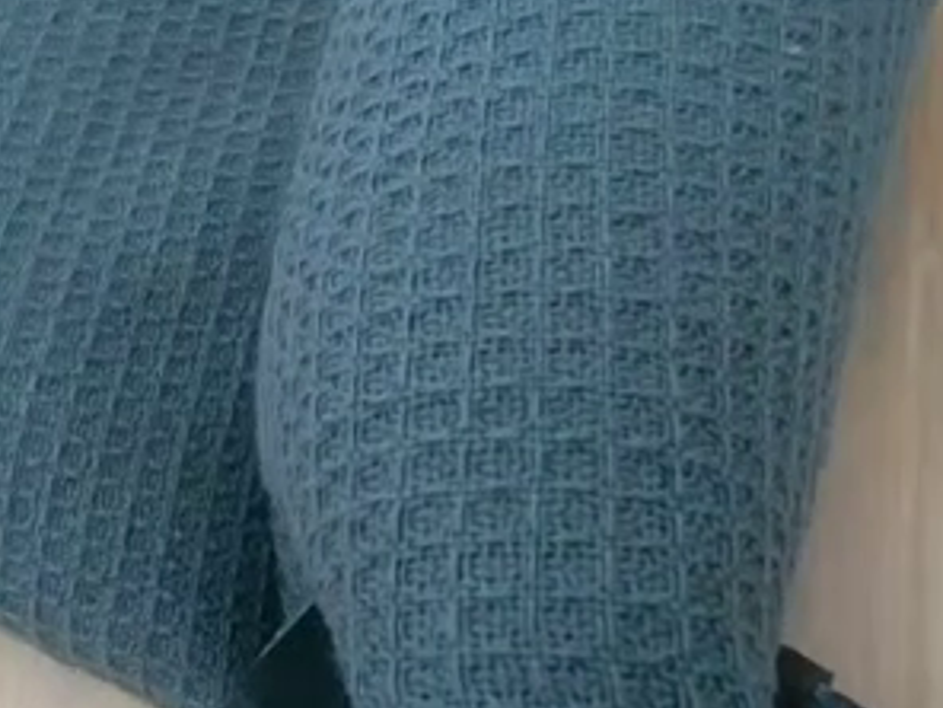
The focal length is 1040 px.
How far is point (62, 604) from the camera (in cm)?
11.2
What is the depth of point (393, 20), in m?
0.09
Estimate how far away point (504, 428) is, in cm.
7.3
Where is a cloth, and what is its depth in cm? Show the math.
Position in the image: (626, 39)
Edges: (266, 328), (818, 442)
Apparent size = sqrt((818 - 266)^2 + (442 - 328)^2) = 564 px
Physical size ≈ 4.5 cm
Depth = focal length * physical size / apparent size = 1040 * 4.5 / 564 = 8.3 cm
